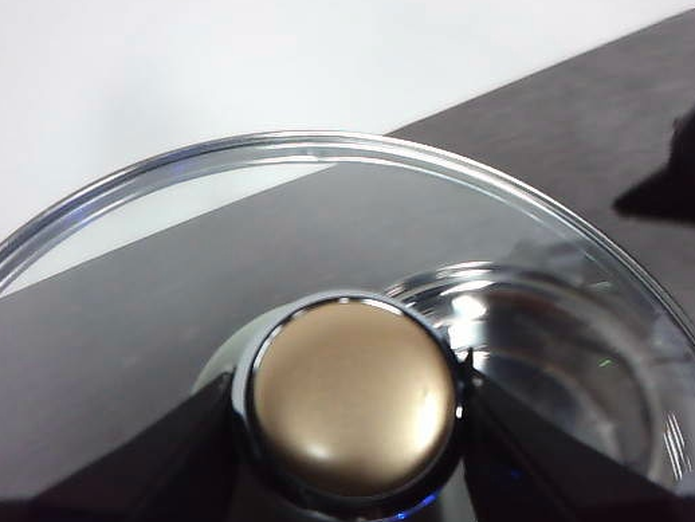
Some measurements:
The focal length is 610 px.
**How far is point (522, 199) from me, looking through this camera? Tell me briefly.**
208 millimetres or so.

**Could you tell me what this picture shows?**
A close-up view of a clear glass lid with a gold-topped, silver-rimmed knob, with a shiny metal dish-like object seen through the glass and a grey and white background behind.

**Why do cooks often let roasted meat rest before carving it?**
Resting helps the meat hold on to its juices when it's cut.

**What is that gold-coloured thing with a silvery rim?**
It's the knob on a glass lid.

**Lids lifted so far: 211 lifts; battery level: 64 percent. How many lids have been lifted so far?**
So far, 211 lifts have been done.

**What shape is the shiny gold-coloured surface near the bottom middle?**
It is round.

